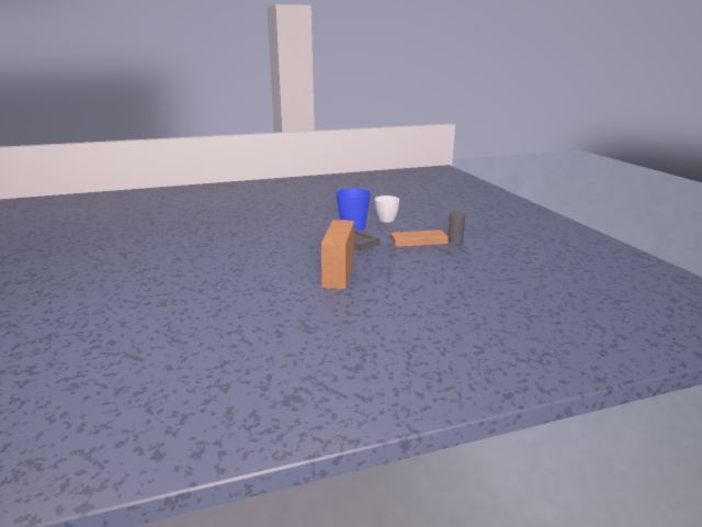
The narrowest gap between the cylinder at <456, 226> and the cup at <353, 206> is 17.6 centimetres.
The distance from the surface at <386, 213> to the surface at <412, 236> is 13.6 centimetres.
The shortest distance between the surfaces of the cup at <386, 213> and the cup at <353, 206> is 3.2 centimetres.
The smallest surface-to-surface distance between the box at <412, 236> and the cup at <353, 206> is 7.9 centimetres.
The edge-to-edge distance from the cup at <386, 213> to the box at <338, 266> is 23.1 centimetres.
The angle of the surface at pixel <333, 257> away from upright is 0 deg.
